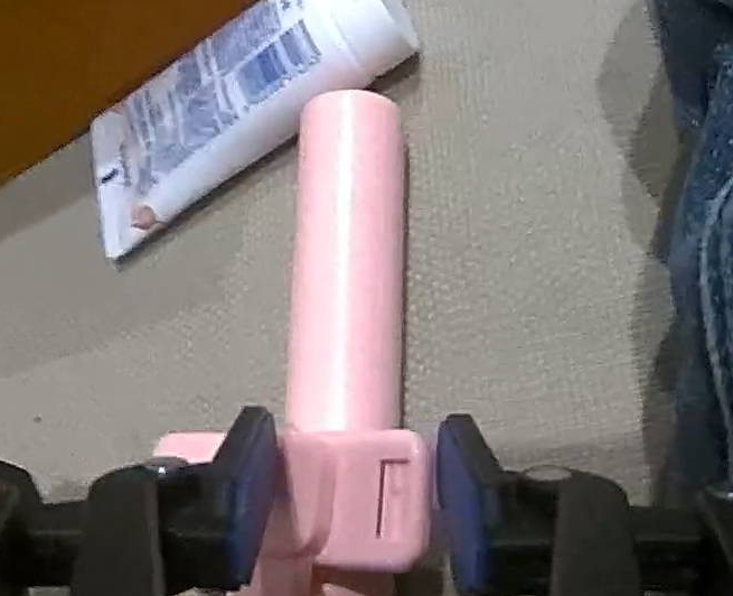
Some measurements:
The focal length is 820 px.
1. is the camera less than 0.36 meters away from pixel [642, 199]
yes
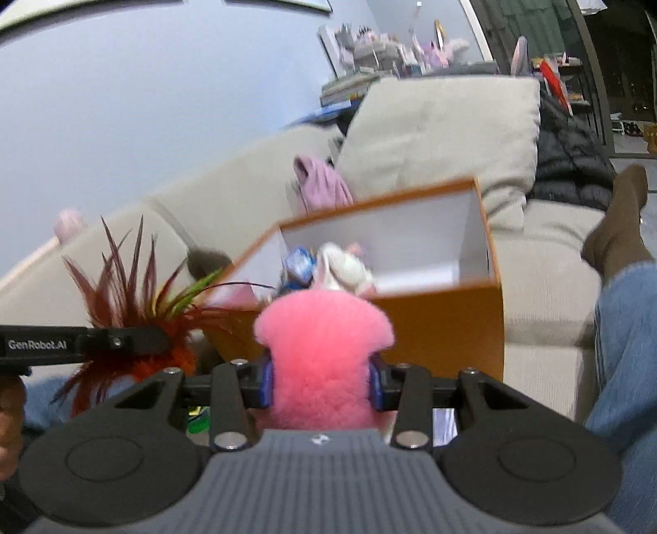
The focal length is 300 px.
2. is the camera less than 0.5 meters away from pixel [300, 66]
no
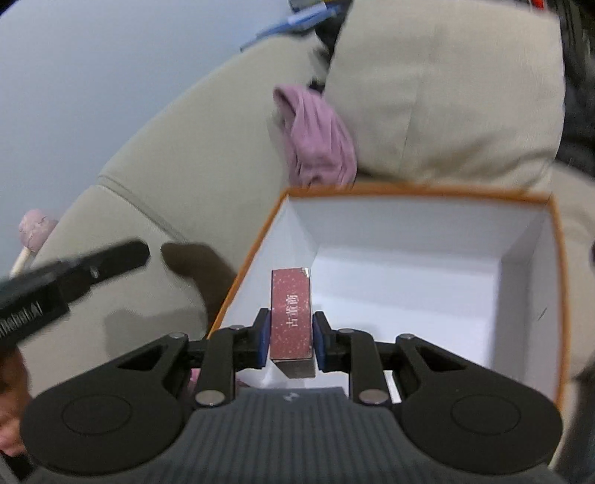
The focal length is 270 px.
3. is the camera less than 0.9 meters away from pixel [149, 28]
yes
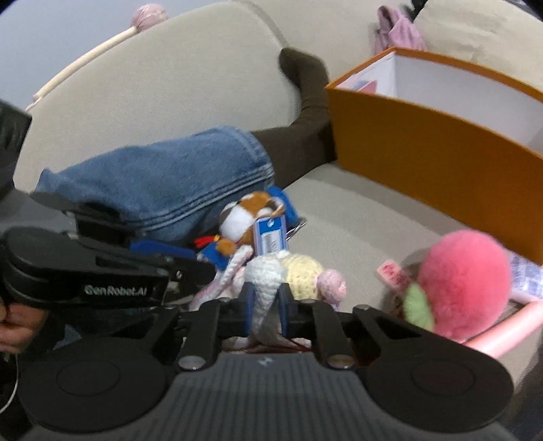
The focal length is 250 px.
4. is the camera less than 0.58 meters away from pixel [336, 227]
yes
